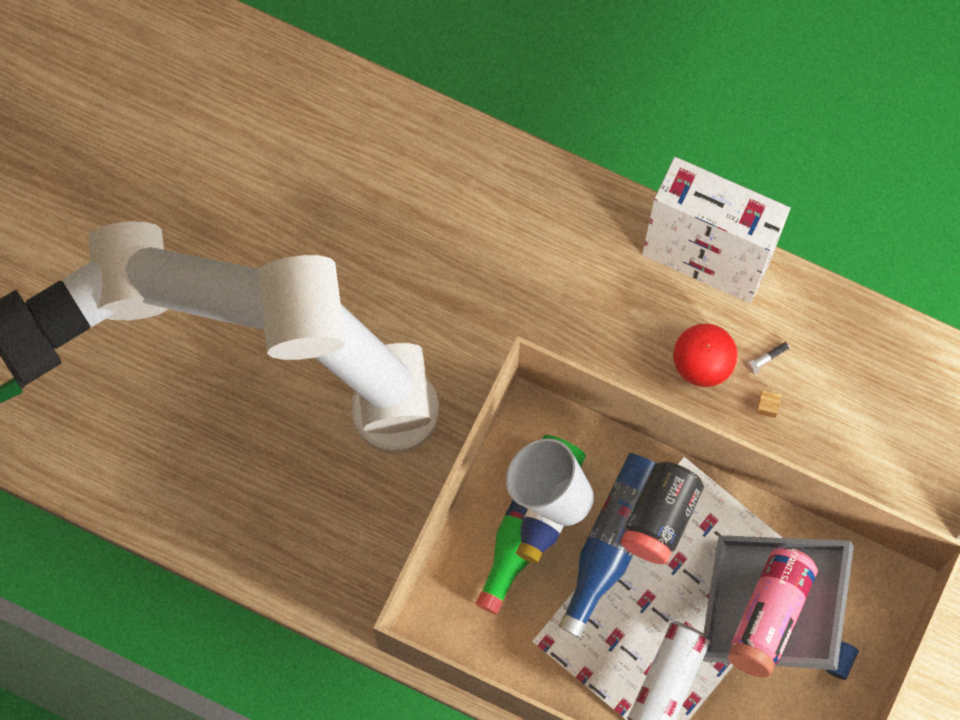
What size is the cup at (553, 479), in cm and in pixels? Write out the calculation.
True size ≈ 10.7 cm
Edge pixels: (513, 459), (592, 500)
Size in pixels = √((592 - 513)² + (500 - 459)²) = 89 px
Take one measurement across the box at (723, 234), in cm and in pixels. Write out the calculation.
True size ≈ 15.7 cm
Edge pixels: (653, 203), (771, 256)
Size in pixels = √((771 - 653)² + (256 - 203)²) = 129 px
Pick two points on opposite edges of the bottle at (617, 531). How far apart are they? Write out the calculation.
True size ≈ 23.2 cm
Edge pixels: (569, 632), (651, 461)
Size in pixels = √((651 - 569)² + (632 - 461)²) = 190 px
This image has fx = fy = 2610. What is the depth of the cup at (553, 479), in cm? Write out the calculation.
Depth = focal length × true size / size in pixels = 2610 × 10.7 / 89 = 313.8 cm
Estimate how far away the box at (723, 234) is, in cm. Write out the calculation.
Depth = focal length × true size / size in pixels = 2610 × 15.7 / 129 = 317.7 cm
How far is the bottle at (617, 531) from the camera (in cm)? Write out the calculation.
Depth = focal length × true size / size in pixels = 2610 × 23.2 / 190 = 318.7 cm
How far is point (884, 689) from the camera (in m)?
3.259
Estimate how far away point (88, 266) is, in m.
2.986
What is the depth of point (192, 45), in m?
3.480
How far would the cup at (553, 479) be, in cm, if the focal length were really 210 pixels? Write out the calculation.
Depth = focal length × true size / size in pixels = 210 × 10.7 / 89 = 25.2 cm
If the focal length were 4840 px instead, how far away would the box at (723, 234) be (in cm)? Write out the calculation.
Depth = focal length × true size / size in pixels = 4840 × 15.7 / 129 = 589.1 cm
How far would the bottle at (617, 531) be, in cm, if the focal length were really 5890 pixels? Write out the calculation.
Depth = focal length × true size / size in pixels = 5890 × 23.2 / 190 = 719.2 cm
